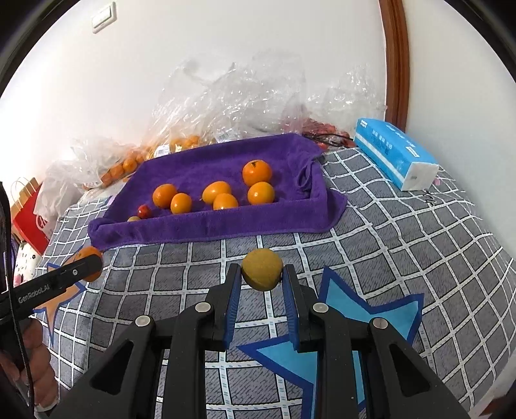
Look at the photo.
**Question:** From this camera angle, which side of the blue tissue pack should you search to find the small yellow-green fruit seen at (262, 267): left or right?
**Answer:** left

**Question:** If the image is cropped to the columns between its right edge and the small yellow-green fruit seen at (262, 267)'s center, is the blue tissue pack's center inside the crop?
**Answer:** yes

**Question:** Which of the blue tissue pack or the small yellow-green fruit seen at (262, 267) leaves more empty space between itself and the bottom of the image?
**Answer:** the blue tissue pack

